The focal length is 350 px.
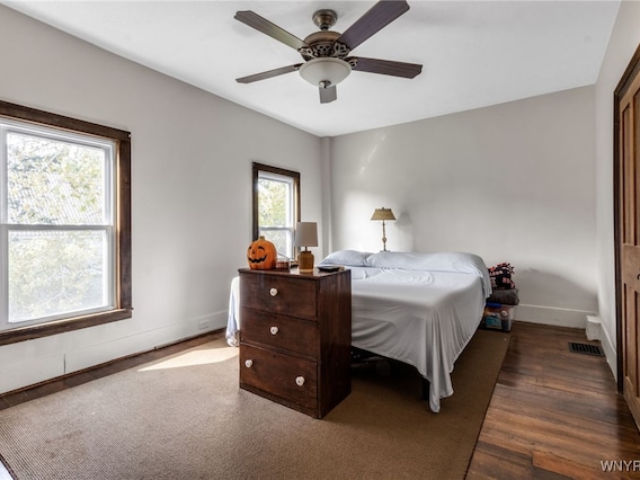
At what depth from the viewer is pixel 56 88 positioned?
2622mm

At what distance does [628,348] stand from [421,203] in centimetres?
298

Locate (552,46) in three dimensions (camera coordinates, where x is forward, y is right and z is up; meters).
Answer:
(3.05, 1.99, 1.66)

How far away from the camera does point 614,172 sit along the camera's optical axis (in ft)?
8.55

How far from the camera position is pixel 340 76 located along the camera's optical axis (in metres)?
2.59

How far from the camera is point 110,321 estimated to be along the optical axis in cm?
296

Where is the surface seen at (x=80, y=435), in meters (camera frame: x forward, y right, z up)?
(1.89, -1.34, -1.09)

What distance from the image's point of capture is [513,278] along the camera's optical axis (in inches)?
172

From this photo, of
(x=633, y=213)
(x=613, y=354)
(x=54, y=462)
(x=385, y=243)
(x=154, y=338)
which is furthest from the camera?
(x=385, y=243)

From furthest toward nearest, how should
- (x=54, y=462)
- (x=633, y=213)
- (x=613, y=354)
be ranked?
(x=613, y=354) > (x=633, y=213) > (x=54, y=462)

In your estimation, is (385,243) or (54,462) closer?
(54,462)

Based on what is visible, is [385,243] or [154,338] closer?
[154,338]

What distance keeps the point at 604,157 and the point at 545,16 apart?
4.71ft

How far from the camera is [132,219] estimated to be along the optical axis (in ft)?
10.2

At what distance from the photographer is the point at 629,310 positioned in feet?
7.42

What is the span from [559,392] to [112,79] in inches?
169

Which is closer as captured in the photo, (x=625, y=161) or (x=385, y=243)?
(x=625, y=161)

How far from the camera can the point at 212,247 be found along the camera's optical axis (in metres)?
3.92

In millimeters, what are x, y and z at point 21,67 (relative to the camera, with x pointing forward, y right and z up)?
(2445, -2177, 1262)

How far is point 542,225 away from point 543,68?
1739 millimetres

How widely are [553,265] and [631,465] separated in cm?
286

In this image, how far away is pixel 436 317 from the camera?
2215mm

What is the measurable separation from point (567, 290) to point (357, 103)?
129 inches
